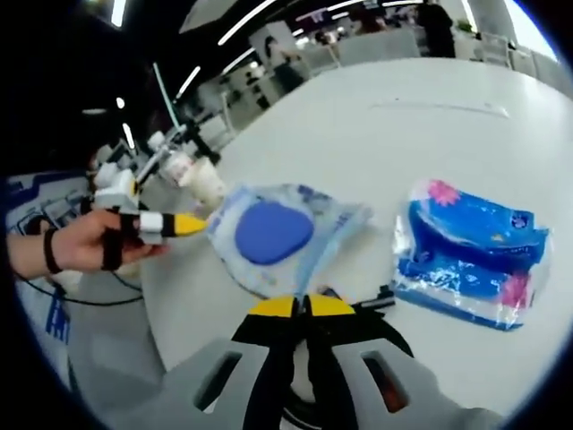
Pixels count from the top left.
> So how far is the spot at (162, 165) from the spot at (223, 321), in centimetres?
28.6
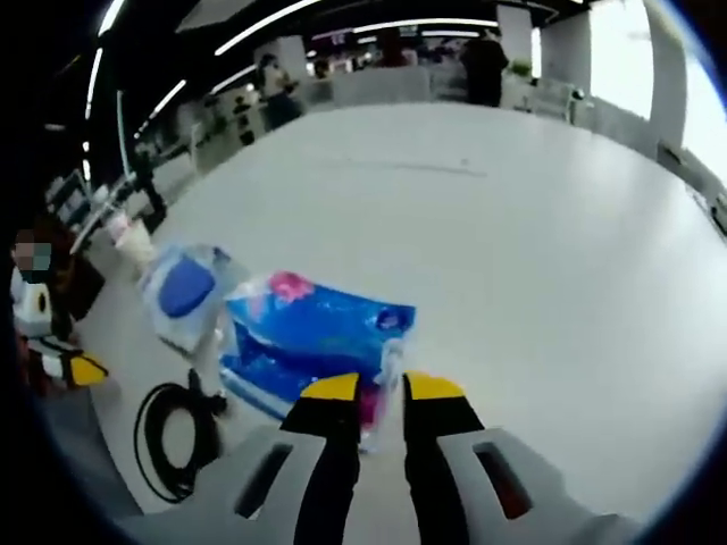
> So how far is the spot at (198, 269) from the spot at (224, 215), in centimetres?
14.6
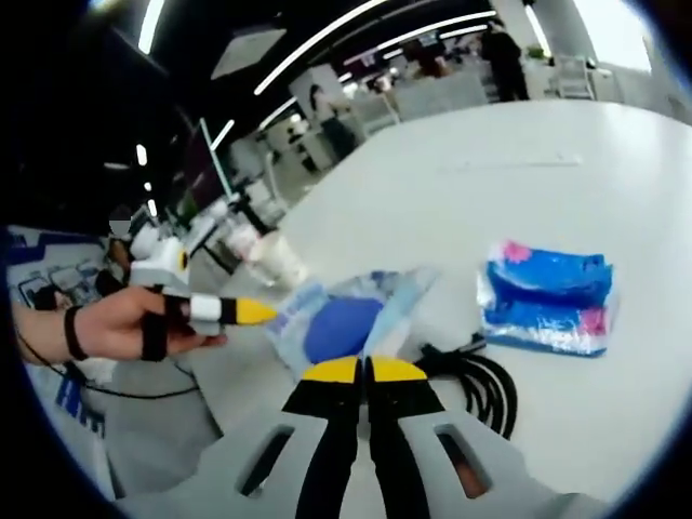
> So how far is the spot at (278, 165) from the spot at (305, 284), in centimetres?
413.4
